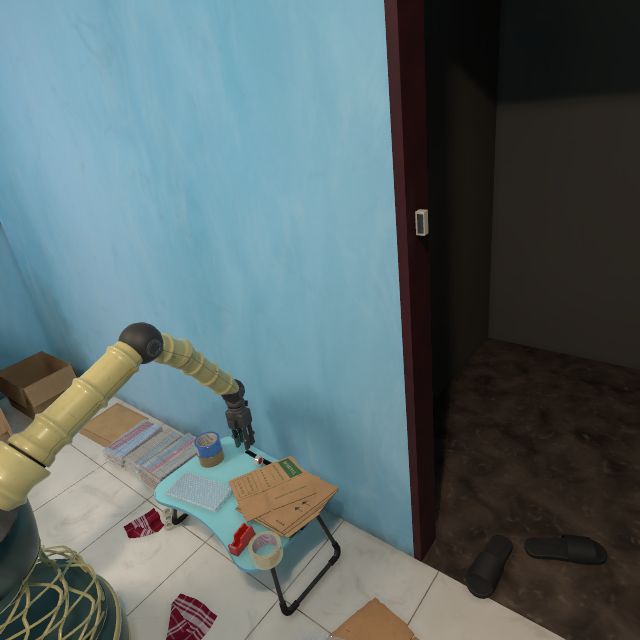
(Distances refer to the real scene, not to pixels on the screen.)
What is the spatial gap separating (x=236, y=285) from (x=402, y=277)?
26.50 inches

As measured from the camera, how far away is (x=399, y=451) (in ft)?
4.934

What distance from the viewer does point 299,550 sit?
5.836ft

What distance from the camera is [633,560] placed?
1588 mm

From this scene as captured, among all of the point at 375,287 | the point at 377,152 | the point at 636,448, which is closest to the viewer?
the point at 377,152

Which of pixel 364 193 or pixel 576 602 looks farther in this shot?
pixel 576 602

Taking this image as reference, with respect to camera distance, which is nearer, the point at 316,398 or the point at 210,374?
the point at 210,374

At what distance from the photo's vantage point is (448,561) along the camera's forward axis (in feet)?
5.466

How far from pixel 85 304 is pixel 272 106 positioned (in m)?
1.811

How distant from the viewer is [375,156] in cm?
111.9

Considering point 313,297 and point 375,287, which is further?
point 313,297

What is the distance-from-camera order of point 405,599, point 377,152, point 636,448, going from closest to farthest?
point 377,152 < point 405,599 < point 636,448

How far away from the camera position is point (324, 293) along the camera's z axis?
1414 mm

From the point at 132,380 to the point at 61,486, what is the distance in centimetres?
61.1

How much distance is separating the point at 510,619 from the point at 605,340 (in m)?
1.636

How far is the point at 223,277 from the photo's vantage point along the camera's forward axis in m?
1.693

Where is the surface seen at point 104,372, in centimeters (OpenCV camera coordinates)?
(-54.1, 13.2, 120.2)

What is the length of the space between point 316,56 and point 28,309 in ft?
9.003

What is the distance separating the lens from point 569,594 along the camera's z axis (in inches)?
59.62

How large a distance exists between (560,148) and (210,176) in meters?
1.732

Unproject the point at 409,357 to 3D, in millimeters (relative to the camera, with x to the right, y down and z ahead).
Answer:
(245, 103, 1312)

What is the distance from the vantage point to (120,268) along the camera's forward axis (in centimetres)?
214.7

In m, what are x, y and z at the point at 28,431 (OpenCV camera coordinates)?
(-0.665, 0.254, 1.092)
